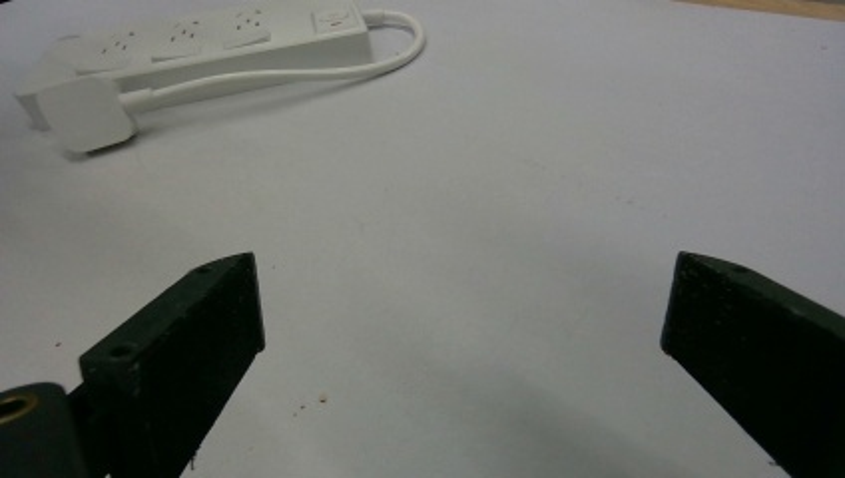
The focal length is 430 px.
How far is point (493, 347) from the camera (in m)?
0.146
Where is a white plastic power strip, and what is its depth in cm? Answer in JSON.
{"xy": [136, 68], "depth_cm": 26.1}
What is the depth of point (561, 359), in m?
0.141
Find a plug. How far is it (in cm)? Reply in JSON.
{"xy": [88, 120], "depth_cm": 23.7}
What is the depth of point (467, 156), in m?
0.218
